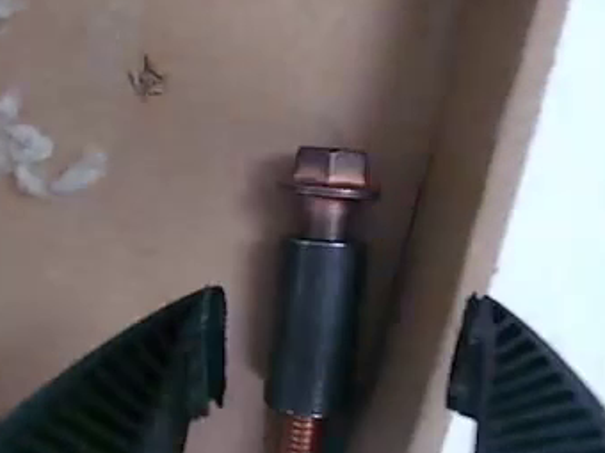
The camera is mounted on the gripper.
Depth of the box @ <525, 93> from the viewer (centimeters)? 14 centimeters.
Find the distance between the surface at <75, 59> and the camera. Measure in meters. 0.17 meters.
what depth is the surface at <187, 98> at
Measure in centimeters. 18 centimeters.
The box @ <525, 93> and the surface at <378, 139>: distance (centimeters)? 4 centimeters.
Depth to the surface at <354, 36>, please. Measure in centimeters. 18 centimeters.
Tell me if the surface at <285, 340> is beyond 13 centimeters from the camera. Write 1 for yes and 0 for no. 1
